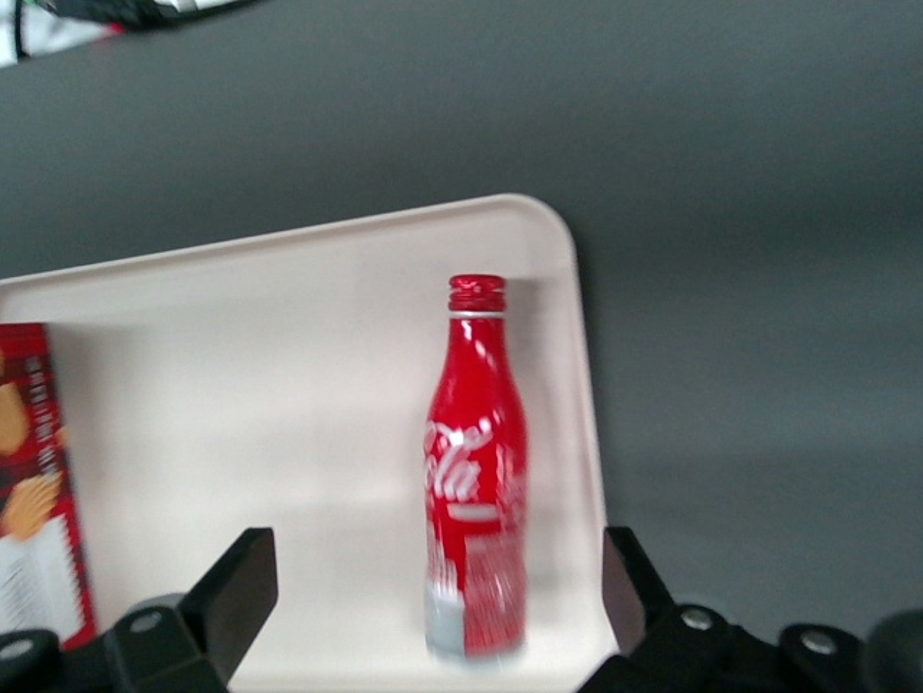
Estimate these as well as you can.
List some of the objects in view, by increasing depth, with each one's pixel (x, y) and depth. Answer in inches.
- red coca-cola bottle: [475, 442], 10.9 in
- white plastic tray: [284, 381], 13.4 in
- red cookie box: [43, 576], 13.5 in

